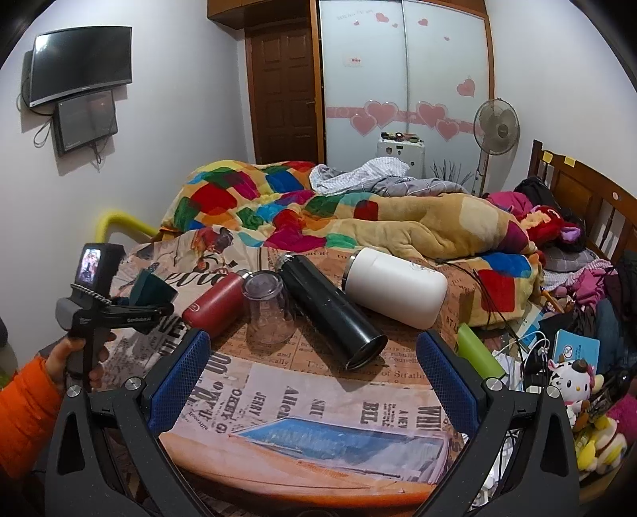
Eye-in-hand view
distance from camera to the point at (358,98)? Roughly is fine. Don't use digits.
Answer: One thousand six hundred ninety-two millimetres
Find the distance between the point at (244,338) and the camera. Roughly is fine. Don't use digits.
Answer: Three hundred thirty-eight millimetres
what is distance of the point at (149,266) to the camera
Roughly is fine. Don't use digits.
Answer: Six hundred seventy-eight millimetres
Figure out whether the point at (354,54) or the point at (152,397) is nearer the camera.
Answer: The point at (152,397)
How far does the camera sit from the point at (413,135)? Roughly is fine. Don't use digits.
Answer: One thousand six hundred nine millimetres
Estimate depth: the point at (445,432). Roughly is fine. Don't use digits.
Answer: Two hundred millimetres
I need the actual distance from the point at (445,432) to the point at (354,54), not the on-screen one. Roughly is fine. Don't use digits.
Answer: Two thousand two hundred ninety-eight millimetres
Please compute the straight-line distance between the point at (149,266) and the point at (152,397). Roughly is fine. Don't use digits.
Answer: Seven hundred seventy-four millimetres
